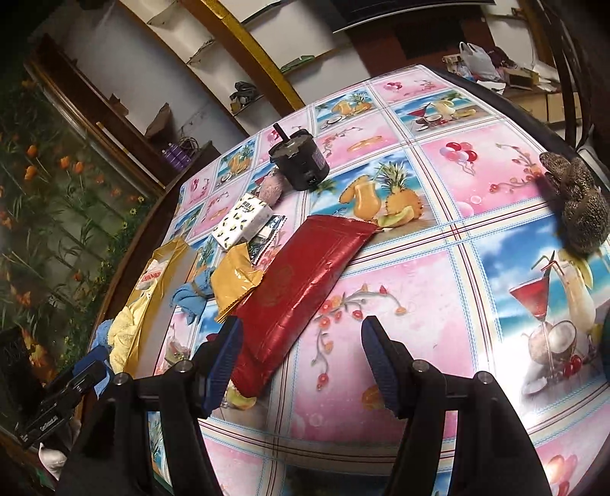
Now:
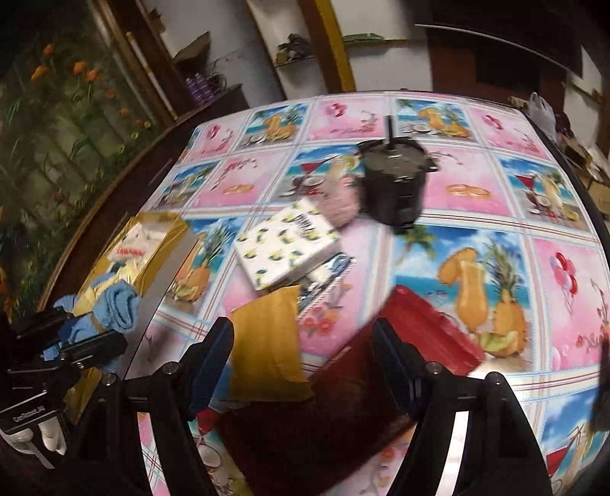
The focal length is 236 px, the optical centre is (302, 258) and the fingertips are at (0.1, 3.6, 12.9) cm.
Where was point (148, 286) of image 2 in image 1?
[166, 290]
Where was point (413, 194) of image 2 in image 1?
[307, 161]
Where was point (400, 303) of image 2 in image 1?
[310, 222]
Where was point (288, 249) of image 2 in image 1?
[239, 221]
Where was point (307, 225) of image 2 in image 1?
[248, 205]
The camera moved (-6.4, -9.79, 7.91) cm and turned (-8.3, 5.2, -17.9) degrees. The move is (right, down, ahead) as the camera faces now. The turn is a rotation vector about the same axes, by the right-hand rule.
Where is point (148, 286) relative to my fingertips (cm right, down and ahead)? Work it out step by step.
Match in image 1: (166, 290)
Lens distortion: too large to triangulate
Depth by eye: about 21.1 cm
Right of the camera: about -16.3 cm
Down from the camera: about 2.9 cm
Offset = (right, down, depth) - fingertips = (-16.3, 2.9, 21.1) - (0.1, 3.6, 12.9) = (-16.4, -0.7, 8.2) cm
Is that point where the fingertips would close? no
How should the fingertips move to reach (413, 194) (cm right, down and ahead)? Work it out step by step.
Match in image 1: (307, 161)
Lens distortion: too large to triangulate
Depth by eye: about 16.7 cm
Right of the camera: about 8.8 cm
Down from the camera: about -5.1 cm
Offset = (right, down, depth) - fingertips = (8.8, -5.1, 16.7) - (0.1, 3.6, 12.9) = (8.7, -8.7, 3.8) cm
Is that point where the fingertips would close? no
